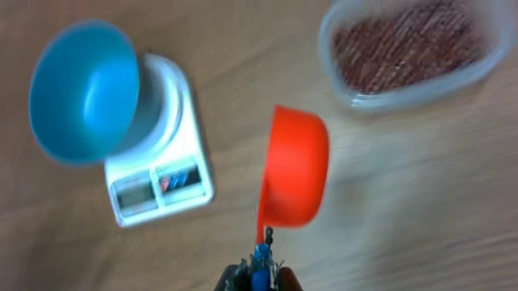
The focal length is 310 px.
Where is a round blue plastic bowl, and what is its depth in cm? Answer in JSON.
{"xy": [86, 77], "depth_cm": 42.2}
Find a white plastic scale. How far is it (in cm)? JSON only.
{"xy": [158, 172], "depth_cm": 41.4}
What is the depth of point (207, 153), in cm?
41.9
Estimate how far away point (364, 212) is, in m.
0.353
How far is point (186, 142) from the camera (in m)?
0.404
